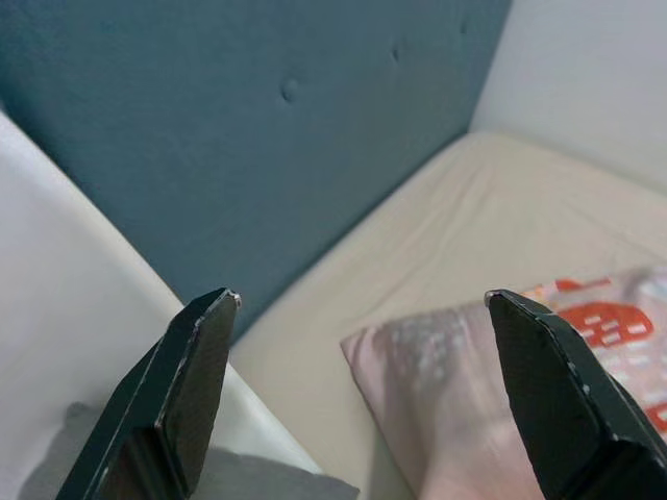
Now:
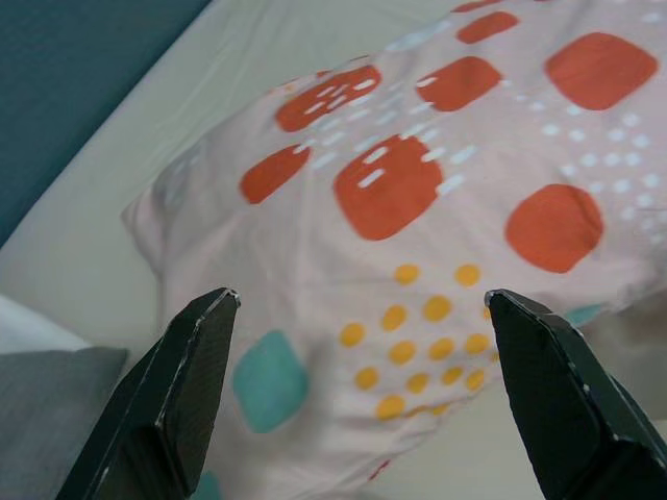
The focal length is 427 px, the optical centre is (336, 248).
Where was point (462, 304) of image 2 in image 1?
out of view
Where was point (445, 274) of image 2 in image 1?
out of view
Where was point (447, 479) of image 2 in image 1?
out of view
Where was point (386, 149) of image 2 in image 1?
out of view
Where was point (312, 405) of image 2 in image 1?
out of view
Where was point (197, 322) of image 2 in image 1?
on the gripper
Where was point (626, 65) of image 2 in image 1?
out of view
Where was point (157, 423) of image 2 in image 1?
on the gripper
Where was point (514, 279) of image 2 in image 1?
out of view
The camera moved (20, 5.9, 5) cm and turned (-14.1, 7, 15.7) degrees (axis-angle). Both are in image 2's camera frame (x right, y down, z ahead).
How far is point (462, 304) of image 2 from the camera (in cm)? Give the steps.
Match in image 1: out of view, so can't triangulate
Estimated depth ~ 23.0 cm
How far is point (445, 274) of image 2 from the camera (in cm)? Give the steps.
Match in image 1: out of view, so can't triangulate
Estimated depth ~ 23.1 cm
